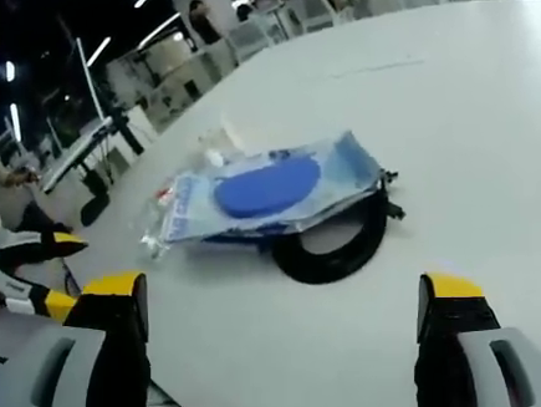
How distant is the blue pouch @ (269,189) from pixel (322,255)?
[A] 4 cm
[B] 8 cm
[C] 18 cm
[D] 39 cm
[B] 8 cm

Is the blue pouch @ (269,189) less than 20 cm out from the lens?
[A] No
[B] Yes
[A] No

Depth of pixel (124,60) from the viewer?
[A] 414 cm
[B] 744 cm
[C] 128 cm
[D] 230 cm
[A] 414 cm

Tell me how far it is between pixel (459,128) and pixel (443,70).
[A] 18 cm
[B] 31 cm
[A] 18 cm

What depth would a depth sensor at the camera report for pixel (443,70)?
[A] 69 cm
[B] 32 cm
[B] 32 cm

